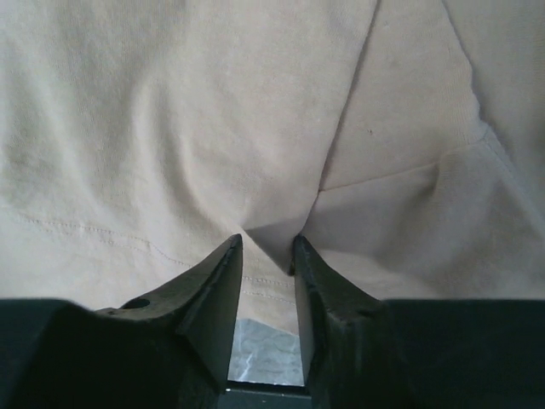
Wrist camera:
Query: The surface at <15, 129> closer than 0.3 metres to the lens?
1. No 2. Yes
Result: 2
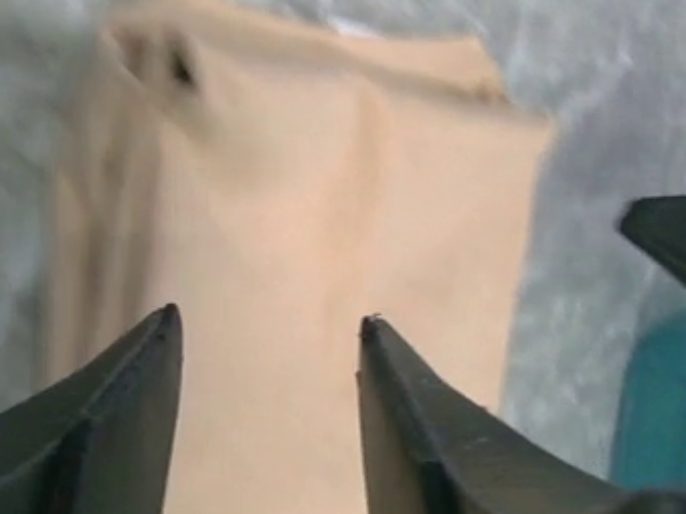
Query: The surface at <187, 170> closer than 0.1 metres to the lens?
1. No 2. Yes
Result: 1
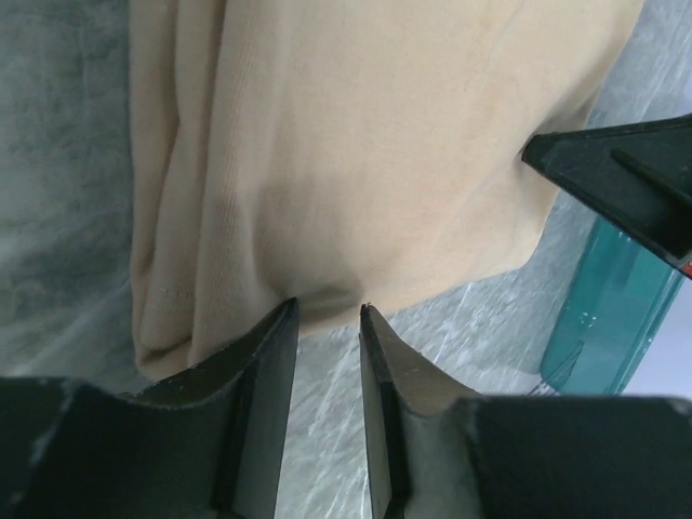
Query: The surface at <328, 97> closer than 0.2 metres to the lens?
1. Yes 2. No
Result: 1
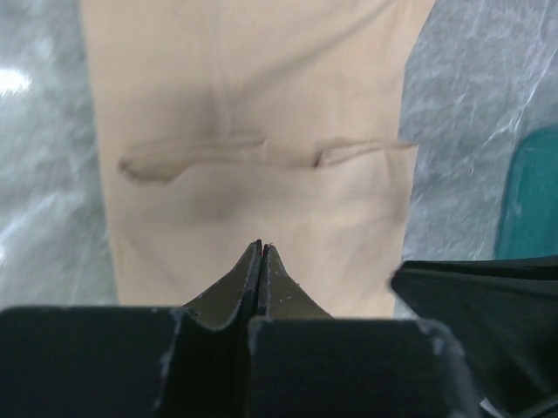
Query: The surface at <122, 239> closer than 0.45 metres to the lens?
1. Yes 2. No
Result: 1
